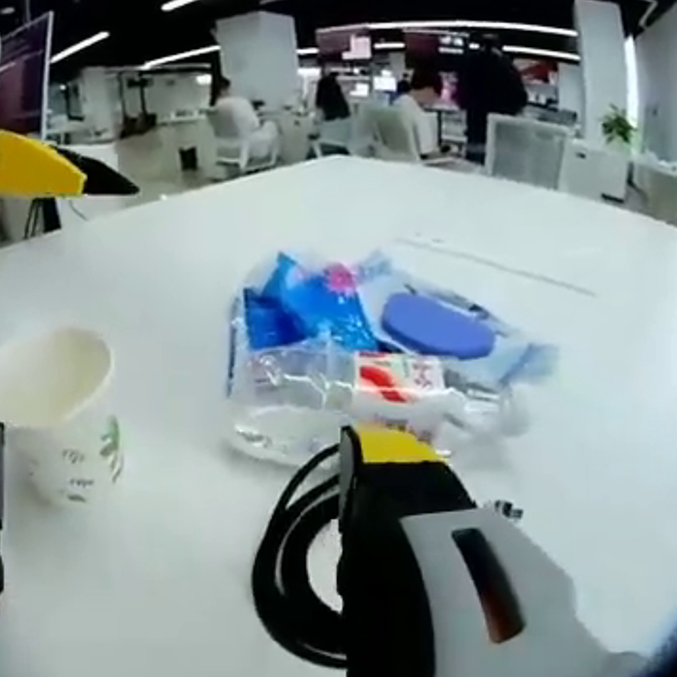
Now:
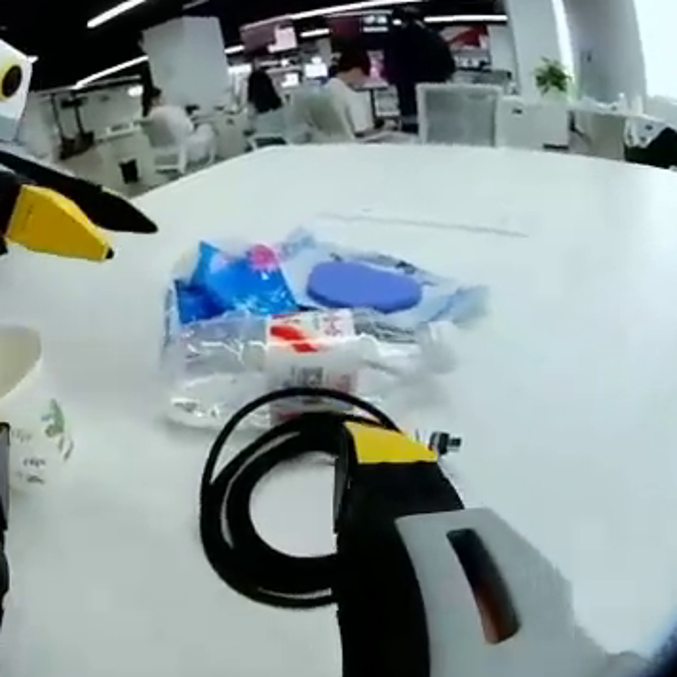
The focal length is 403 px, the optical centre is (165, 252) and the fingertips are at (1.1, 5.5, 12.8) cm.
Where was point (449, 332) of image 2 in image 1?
[526, 394]
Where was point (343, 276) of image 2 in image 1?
[417, 312]
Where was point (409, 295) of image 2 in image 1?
[482, 344]
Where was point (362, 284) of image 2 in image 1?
[436, 323]
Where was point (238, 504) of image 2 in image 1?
[295, 554]
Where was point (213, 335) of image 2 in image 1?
[297, 368]
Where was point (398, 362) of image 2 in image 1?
[475, 419]
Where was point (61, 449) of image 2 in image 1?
[112, 470]
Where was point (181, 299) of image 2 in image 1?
[250, 310]
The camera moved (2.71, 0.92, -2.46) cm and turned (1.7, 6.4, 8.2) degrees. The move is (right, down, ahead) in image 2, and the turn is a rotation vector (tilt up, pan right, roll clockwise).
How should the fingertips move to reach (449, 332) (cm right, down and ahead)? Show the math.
In image 1: (526, 394)
Lens distortion: too large to triangulate
Estimated depth ≈ 18.7 cm
Right of the camera ≈ 16.4 cm
Down from the camera ≈ 4.7 cm
Offset = (right, down, depth) − fingertips = (16.4, 4.7, 18.7) − (1.1, 5.5, 12.8) = (15.3, -0.8, 5.9) cm
Between the fingers? no
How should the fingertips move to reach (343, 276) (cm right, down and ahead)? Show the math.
In image 1: (417, 312)
Lens distortion: too large to triangulate
Estimated depth ≈ 33.3 cm
Right of the camera ≈ 15.8 cm
Down from the camera ≈ 2.2 cm
Offset = (right, down, depth) − fingertips = (15.8, 2.2, 33.3) − (1.1, 5.5, 12.8) = (14.7, -3.3, 20.5) cm
Between the fingers? no
